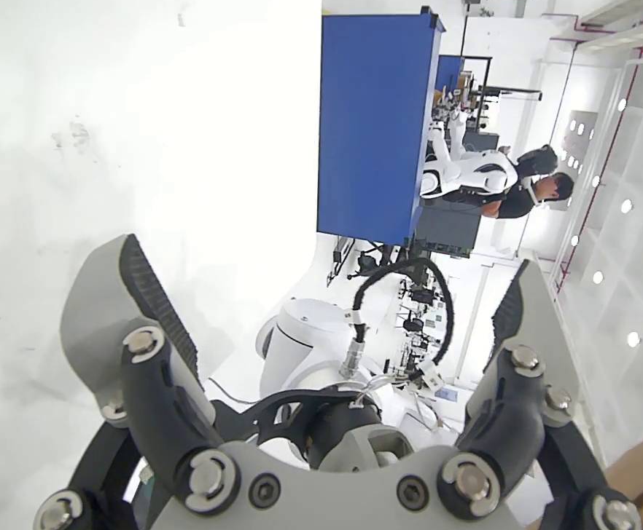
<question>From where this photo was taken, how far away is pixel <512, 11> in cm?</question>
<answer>581.5</answer>
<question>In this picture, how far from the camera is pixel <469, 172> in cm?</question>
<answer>223.5</answer>
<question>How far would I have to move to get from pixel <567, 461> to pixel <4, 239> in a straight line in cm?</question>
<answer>26.8</answer>
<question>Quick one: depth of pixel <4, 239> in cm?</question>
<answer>19.4</answer>
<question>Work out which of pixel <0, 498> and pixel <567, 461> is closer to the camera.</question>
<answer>pixel <567, 461></answer>
